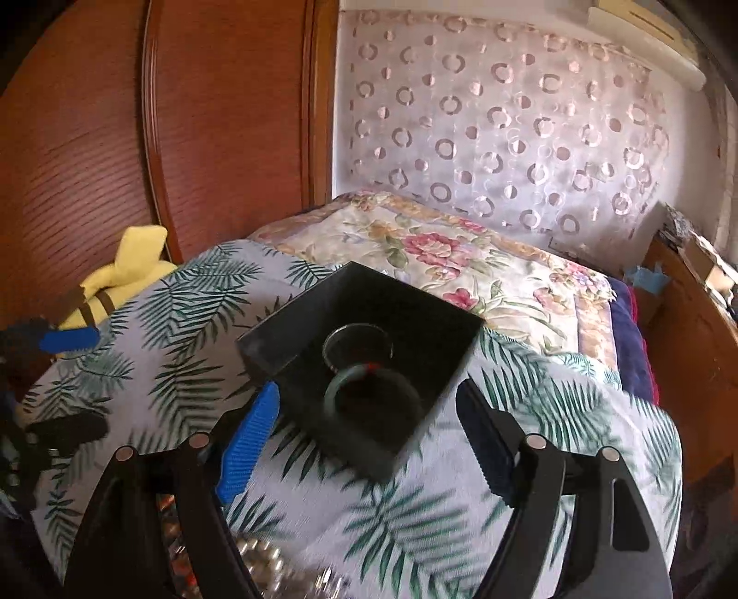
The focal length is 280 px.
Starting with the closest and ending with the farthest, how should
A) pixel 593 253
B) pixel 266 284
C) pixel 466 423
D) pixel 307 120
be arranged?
pixel 466 423 → pixel 266 284 → pixel 307 120 → pixel 593 253

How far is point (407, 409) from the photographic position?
0.625 feet

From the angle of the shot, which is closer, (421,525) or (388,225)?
(421,525)

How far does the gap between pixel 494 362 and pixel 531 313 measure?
62.8 cm

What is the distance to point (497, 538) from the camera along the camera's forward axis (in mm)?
123

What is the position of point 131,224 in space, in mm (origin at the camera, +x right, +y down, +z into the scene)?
(-707, -257, 601)

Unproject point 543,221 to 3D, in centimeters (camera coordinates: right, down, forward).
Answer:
(115.9, -58.9, 155.2)

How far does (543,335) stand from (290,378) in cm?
70.8

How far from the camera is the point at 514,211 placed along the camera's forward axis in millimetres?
1629

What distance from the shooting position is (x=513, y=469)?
0.207 ft

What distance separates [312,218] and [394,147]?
1.144 meters

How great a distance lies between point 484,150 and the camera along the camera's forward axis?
150.5 cm

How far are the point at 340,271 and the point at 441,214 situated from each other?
3.787 feet

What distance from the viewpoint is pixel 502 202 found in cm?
163.8

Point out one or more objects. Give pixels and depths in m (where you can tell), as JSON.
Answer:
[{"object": "clear bangle", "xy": [357, 343]}, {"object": "black box", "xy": [276, 341], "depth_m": 0.206}, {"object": "green bangle", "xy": [369, 392]}]

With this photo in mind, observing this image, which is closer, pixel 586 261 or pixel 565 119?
pixel 565 119

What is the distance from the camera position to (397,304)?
23.5 centimetres

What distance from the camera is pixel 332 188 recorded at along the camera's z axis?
2.221 metres
